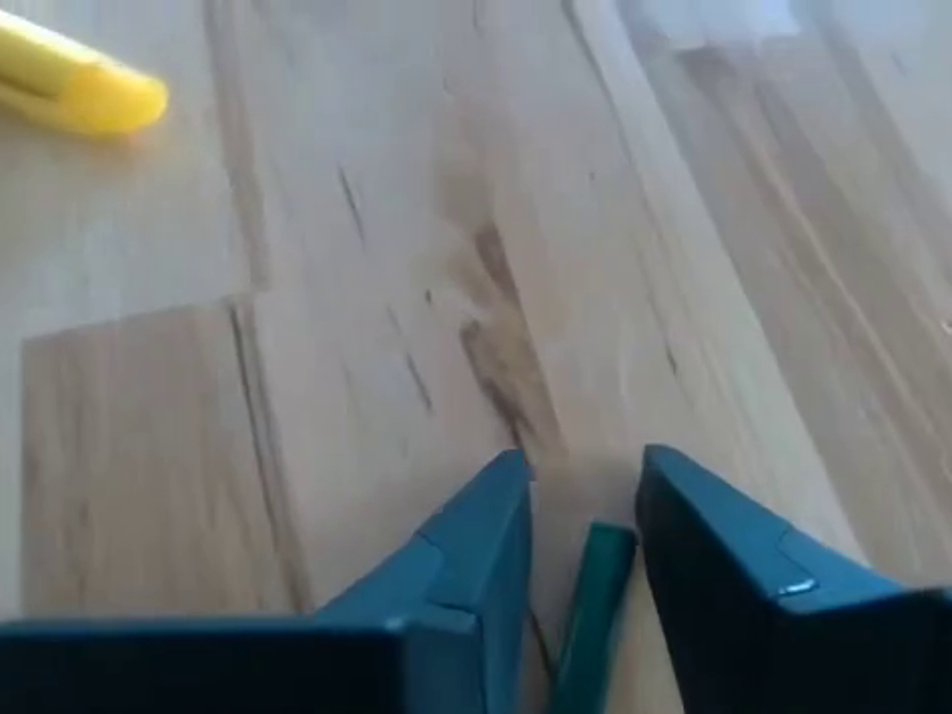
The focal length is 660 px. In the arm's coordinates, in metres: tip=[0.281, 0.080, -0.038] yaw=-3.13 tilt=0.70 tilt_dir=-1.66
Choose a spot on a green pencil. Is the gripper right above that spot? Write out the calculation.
Green pencil: at (592, 590)
Spot straight below the gripper: (575, 475)
Gap right in the picture ≈ -0.002 m
Gap up in the picture ≈ -0.018 m
Picture right, in the arm's axes = (cos(yaw), sin(yaw)) = (cos(-3.13), sin(-3.13)) = (-1.000, -0.012)
Picture up, in the arm's axes = (-sin(yaw), cos(yaw)) = (0.012, -1.000)
Move = gap right × picture right + gap up × picture up = -0.002 × (-1.000, -0.012) + (-0.018) × (0.012, -1.000) = (0.002, 0.018) m
Goal = tip + move = (0.281, 0.080) + (0.002, 0.018) = (0.283, 0.098) m
Length of the move = √(0.002² + 0.018²) = 0.018 m
Lined up (within 0.02 m)? 0.018 < 0.02, so yes
